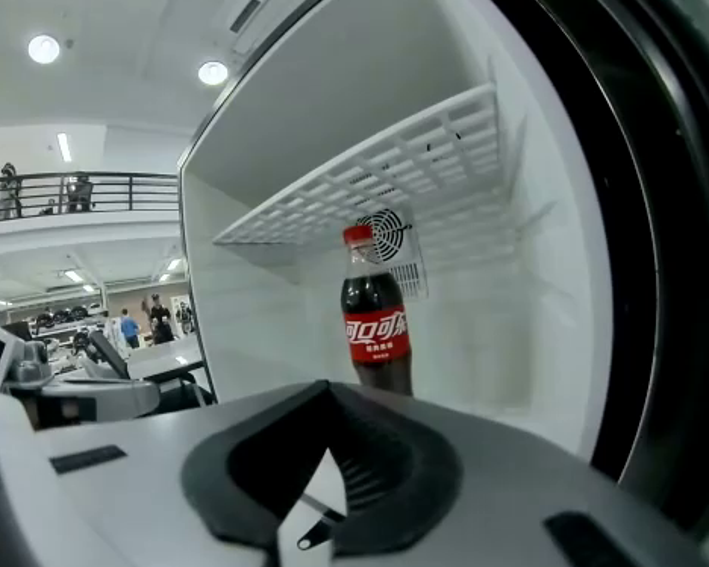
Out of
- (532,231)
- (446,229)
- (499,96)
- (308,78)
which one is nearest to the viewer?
(499,96)

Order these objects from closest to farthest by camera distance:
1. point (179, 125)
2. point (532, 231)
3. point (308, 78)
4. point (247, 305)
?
point (532, 231) → point (308, 78) → point (247, 305) → point (179, 125)

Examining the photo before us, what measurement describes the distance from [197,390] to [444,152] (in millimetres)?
1657

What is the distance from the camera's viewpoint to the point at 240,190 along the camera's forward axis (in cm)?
32.4

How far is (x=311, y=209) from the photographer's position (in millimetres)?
269

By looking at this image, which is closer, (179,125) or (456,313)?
(456,313)

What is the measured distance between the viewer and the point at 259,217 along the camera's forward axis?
0.257 metres

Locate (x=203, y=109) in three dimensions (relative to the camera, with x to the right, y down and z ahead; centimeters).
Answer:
(-318.1, -370.3, 354.1)

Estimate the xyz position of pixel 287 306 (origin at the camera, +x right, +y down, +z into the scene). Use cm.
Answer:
(-12.3, 4.4, 40.8)

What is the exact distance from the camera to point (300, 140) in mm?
255

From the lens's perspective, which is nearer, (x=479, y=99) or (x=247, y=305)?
(x=479, y=99)

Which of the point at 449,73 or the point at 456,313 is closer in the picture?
the point at 449,73

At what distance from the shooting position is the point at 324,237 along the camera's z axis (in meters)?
0.399

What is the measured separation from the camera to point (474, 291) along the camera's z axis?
0.920 feet

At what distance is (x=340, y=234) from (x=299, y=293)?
0.140 m

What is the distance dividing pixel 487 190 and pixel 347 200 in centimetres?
17.5

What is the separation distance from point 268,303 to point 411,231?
26.2cm

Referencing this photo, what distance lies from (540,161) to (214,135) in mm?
332

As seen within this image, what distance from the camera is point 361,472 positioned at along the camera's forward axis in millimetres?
80

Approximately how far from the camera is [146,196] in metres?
3.081

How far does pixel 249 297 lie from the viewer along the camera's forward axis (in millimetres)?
353

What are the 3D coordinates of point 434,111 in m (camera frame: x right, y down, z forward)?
(0.053, -0.111, 0.123)

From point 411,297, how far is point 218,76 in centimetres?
515.1
